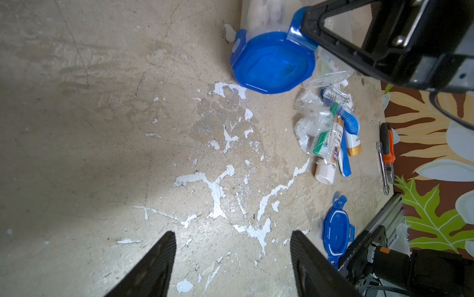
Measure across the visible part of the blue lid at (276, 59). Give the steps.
Actual size ≈ 6.6 cm
Opposite edges: (267, 33), (287, 90)
Size in the image = √((287 − 267)² + (90 − 33)²) = 60 px
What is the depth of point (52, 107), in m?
0.122
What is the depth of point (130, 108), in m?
0.149
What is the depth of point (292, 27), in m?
0.141
